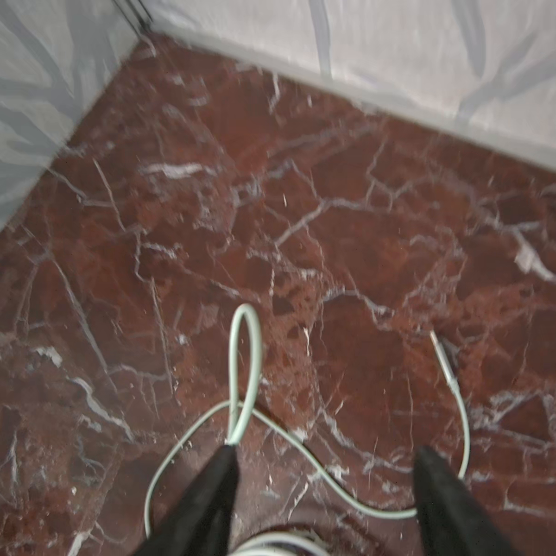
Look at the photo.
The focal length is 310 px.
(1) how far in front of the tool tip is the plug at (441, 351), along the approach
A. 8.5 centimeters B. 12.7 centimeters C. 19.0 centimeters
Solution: C
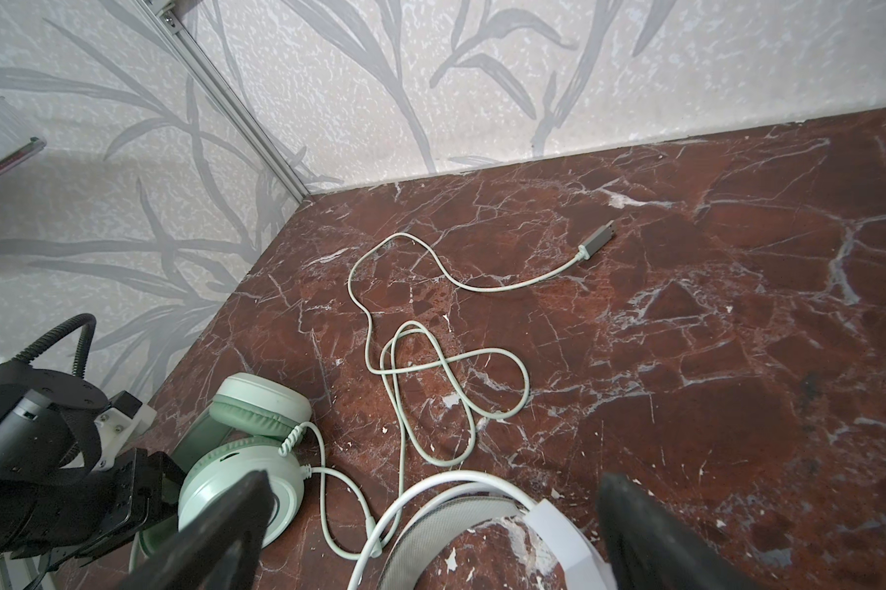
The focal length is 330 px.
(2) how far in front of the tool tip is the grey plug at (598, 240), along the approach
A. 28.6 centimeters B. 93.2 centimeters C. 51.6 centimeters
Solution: A
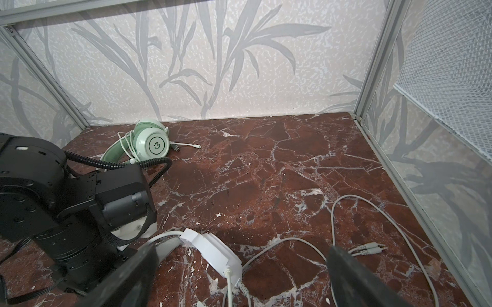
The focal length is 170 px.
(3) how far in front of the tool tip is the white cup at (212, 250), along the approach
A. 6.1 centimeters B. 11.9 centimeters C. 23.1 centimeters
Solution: B
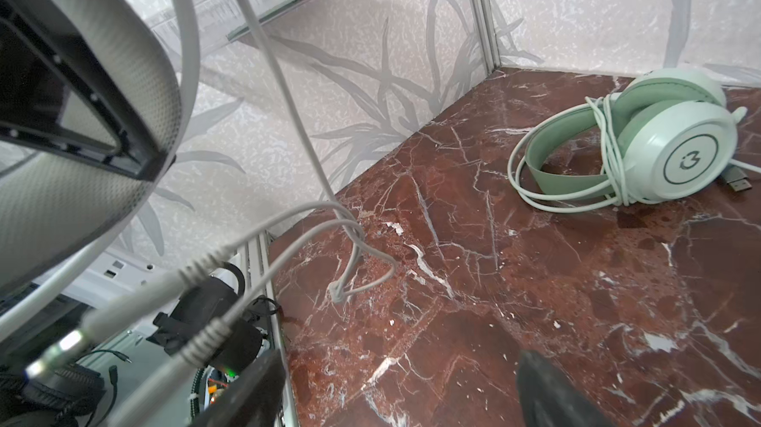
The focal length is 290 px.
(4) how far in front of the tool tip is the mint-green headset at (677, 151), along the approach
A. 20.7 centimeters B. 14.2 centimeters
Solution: A
